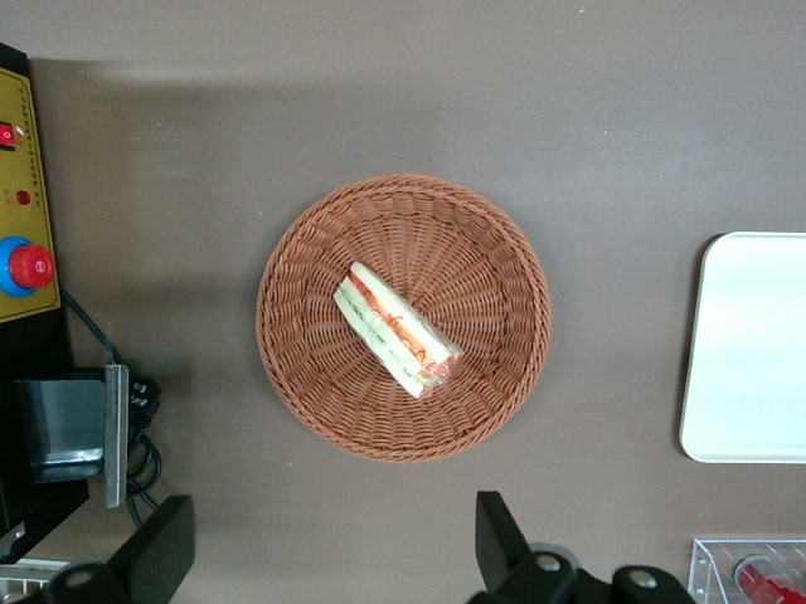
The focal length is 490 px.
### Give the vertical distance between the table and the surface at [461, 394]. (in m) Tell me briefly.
It's 0.016 m up.

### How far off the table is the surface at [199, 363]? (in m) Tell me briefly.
It's 0.000 m up.

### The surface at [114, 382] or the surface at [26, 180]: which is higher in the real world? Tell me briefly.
The surface at [114, 382] is higher.

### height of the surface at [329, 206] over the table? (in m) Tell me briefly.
It's 0.056 m up.

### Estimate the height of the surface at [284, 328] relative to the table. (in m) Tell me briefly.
Its height is 0.033 m.

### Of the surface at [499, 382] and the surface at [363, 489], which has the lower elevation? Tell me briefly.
The surface at [363, 489] is lower.

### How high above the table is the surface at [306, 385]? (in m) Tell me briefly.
It's 0.032 m up.

